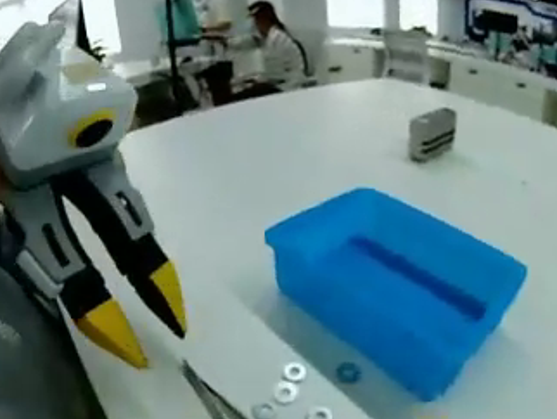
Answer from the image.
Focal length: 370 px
Roughly how far is the spot at 52,12 from the spot at 436,120 in the actual scene? Use a full sentence.
Answer:
The direct distance between the spot at 52,12 and the spot at 436,120 works out to 966 millimeters.
The spot at 121,118 vs the spot at 52,12, which is nearer the lens? Use a full sentence.
Answer:
In the comparison between the spot at 121,118 and the spot at 52,12, the closer to the camera is the spot at 121,118.
Is the distance from the camera to the spot at 192,71 smaller than the distance from the camera to the spot at 436,120?
Answer:
No.
